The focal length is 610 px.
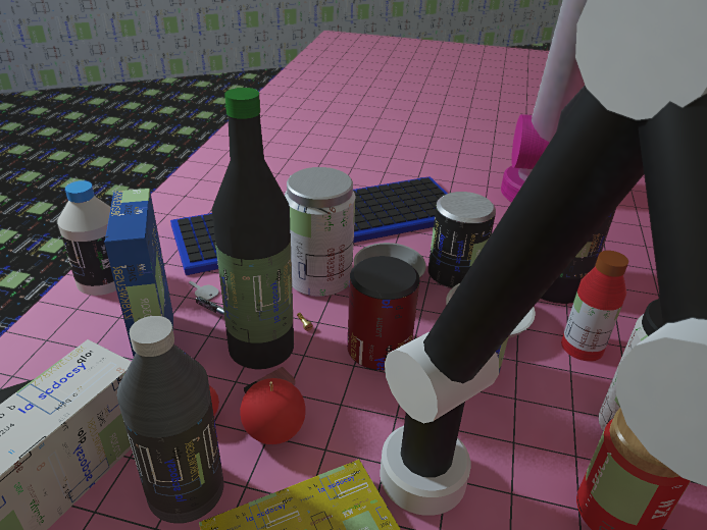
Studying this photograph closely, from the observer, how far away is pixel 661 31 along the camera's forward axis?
23.1cm

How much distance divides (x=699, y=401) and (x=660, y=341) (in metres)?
0.024

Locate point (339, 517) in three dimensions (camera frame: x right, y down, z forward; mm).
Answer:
(-12, 211, 505)

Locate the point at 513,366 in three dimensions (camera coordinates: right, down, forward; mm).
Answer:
(181, 115, 690)

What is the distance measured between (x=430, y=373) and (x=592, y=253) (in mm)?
394

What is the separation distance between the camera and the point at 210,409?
0.483 metres

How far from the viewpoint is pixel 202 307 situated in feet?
2.474

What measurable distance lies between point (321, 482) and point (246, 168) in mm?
289

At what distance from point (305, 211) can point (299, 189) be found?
2.8 centimetres

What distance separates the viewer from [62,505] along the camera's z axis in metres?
0.517

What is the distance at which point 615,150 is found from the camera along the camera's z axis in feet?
0.911

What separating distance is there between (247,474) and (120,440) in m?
0.123

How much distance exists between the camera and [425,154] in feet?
3.706

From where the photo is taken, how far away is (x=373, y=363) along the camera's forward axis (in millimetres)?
667

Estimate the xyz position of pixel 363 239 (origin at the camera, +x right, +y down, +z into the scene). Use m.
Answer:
(0.015, -0.038, 0.883)

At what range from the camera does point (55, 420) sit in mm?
490

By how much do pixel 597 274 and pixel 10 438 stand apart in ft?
1.888

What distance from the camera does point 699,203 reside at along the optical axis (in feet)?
0.756
